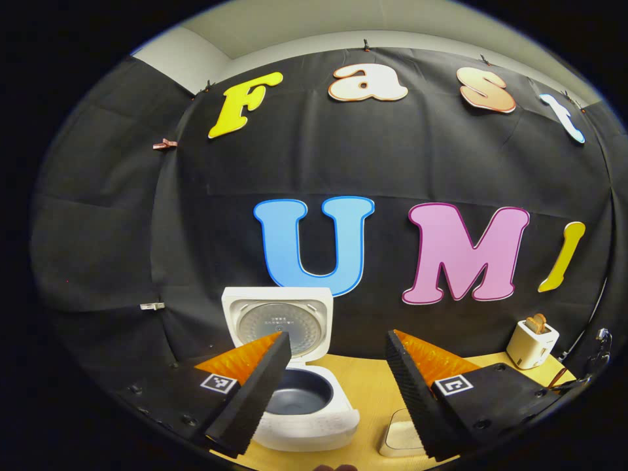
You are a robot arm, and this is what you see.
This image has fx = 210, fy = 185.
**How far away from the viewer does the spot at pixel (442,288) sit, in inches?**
About 17.8 inches from the camera.

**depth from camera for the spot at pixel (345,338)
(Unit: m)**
The camera is 0.590 metres from the spot at pixel (345,338).

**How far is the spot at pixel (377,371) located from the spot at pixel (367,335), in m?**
It's about 0.161 metres.

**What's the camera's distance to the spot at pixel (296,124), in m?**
Estimated at 0.519 metres.

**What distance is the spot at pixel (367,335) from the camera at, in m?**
Somewhere near 0.563 metres.

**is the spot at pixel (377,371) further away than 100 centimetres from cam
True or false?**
False.

